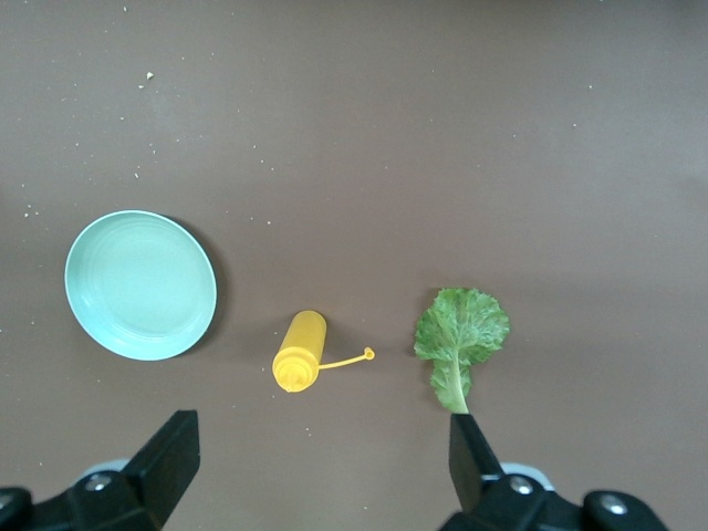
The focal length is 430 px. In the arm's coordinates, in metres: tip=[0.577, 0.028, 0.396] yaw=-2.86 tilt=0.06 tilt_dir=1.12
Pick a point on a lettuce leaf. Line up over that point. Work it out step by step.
Lettuce leaf: at (462, 329)
Where the gripper would land: (358, 263)
Error right in the image ≈ 0.134 m
Error up in the image ≈ -0.086 m
Image right, in the arm's axes = (cos(yaw), sin(yaw)) = (cos(-2.86), sin(-2.86)) = (-0.961, -0.278)
Image up, in the arm's axes = (-sin(yaw), cos(yaw)) = (0.278, -0.961)
Move = error right * image right + error up * image up = 0.134 * (-0.961, -0.278) + (-0.086) * (0.278, -0.961) = (-0.153, 0.045) m
Goal = tip + move = (0.577, 0.028) + (-0.153, 0.045) = (0.424, 0.073) m
Length of the move = sqrt((-0.153)^2 + 0.045^2) = 0.159 m
Lined up before the move (within 0.02 m)? 0.159 >= 0.02, so no
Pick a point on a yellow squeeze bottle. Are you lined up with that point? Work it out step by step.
Yellow squeeze bottle: at (295, 364)
Where the gripper would land: (358, 263)
Error right in the image ≈ -0.059 m
Error up in the image ≈ -0.078 m
Image right, in the arm's axes = (cos(yaw), sin(yaw)) = (cos(-2.86), sin(-2.86)) = (-0.961, -0.278)
Image up, in the arm's axes = (-sin(yaw), cos(yaw)) = (0.278, -0.961)
Move = error right * image right + error up * image up = -0.059 * (-0.961, -0.278) + (-0.078) * (0.278, -0.961) = (0.035, 0.091) m
Goal = tip + move = (0.577, 0.028) + (0.035, 0.091) = (0.612, 0.119) m
Length of the move = sqrt(0.035^2 + 0.091^2) = 0.097 m
Lined up (within 0.02 m)? 0.097 >= 0.02, so no
